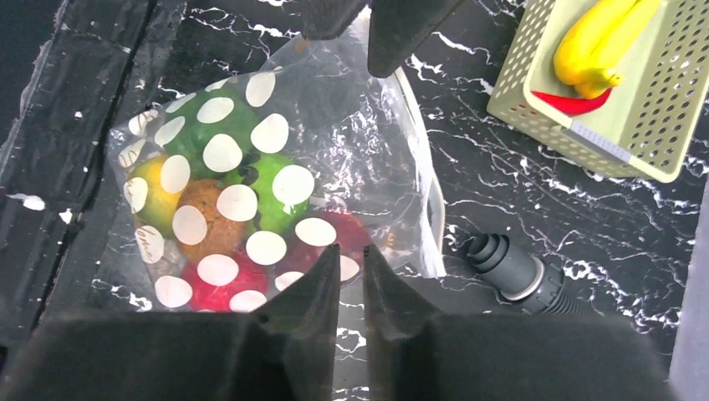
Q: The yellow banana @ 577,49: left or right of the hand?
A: Right!
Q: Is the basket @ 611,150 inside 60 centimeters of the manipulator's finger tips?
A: Yes
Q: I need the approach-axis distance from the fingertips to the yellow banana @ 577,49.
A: 31.4 centimeters from the fingertips.
